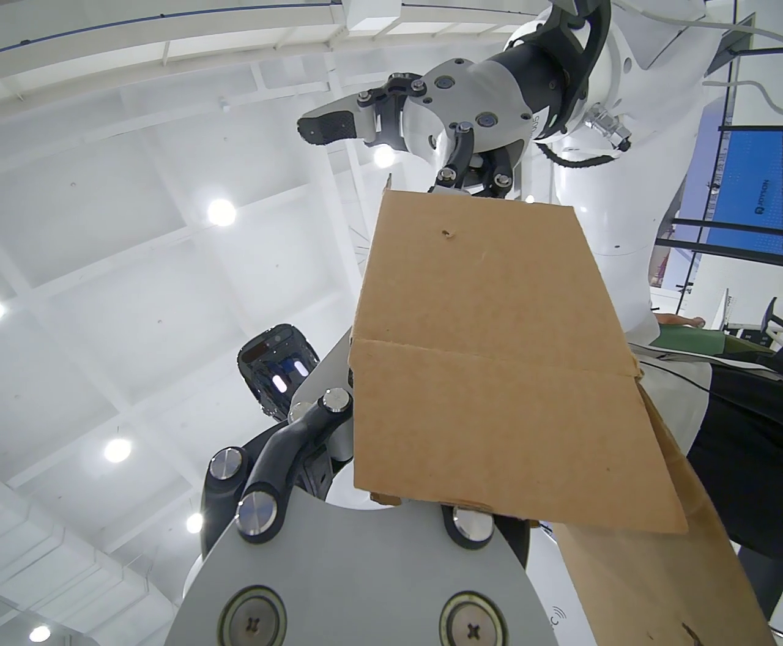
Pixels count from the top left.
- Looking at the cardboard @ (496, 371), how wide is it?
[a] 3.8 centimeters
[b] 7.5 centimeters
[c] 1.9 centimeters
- [b] 7.5 centimeters
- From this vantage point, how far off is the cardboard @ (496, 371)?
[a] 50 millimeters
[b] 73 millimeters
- [b] 73 millimeters
